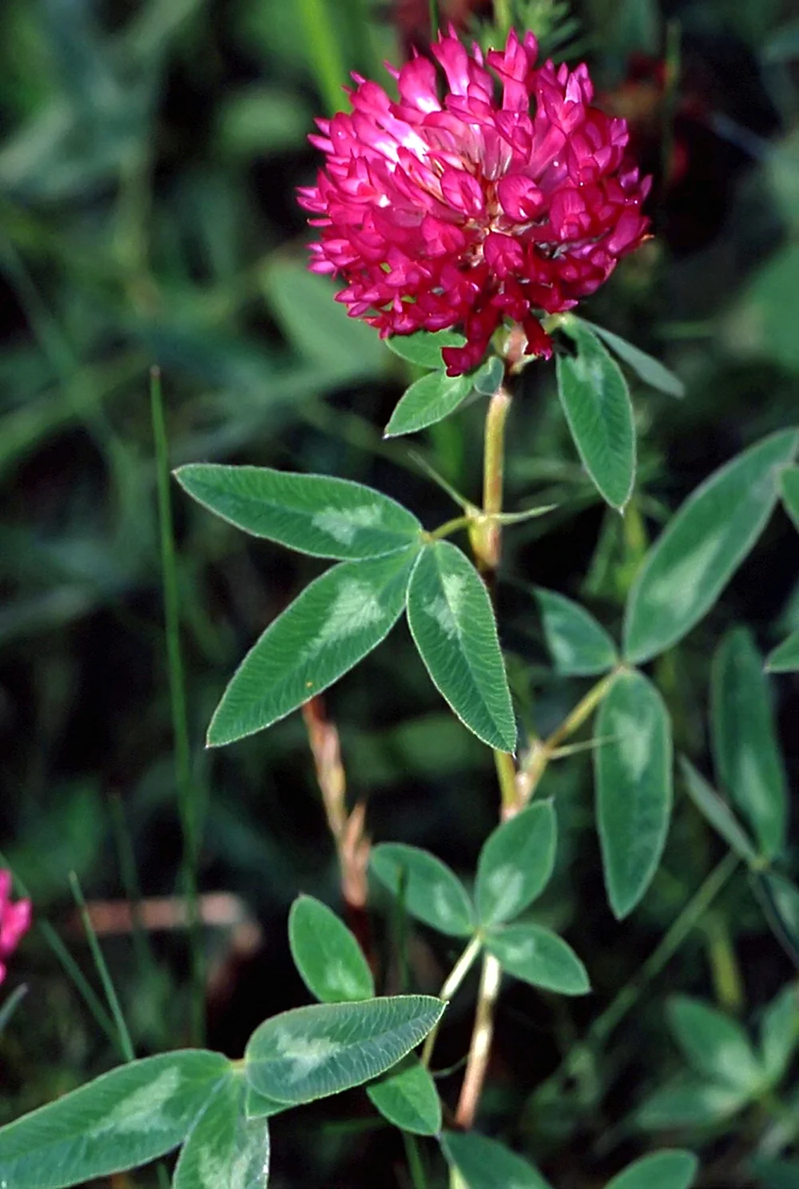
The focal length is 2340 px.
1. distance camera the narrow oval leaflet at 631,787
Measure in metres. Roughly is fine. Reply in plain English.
0.24 metres, roughly.
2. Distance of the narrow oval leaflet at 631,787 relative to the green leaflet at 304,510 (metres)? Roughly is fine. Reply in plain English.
It's about 0.05 metres.
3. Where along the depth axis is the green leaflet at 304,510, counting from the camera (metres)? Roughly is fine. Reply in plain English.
The camera is 0.22 metres from the green leaflet at 304,510.
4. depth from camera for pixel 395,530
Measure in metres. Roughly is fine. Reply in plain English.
Roughly 0.22 metres from the viewpoint.
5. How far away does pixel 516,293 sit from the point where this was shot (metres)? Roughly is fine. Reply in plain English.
Close to 0.21 metres.
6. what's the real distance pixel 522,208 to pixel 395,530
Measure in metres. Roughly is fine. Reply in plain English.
0.03 metres or so.
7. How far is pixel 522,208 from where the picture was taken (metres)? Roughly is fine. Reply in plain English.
I'd say 0.21 metres.
